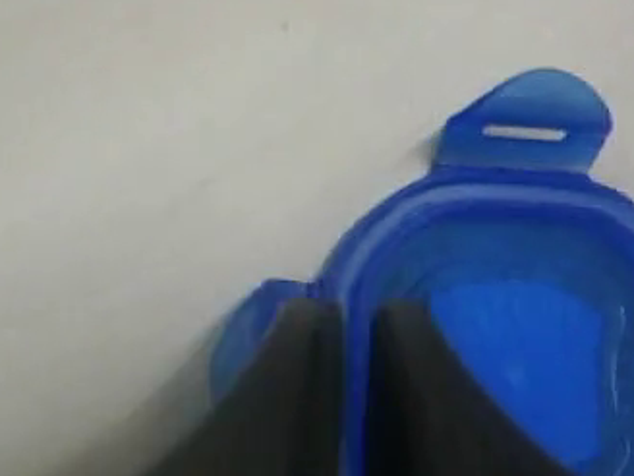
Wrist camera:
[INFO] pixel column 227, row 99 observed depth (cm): 19
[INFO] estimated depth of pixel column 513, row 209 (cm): 19
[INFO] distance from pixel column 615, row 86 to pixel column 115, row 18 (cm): 11
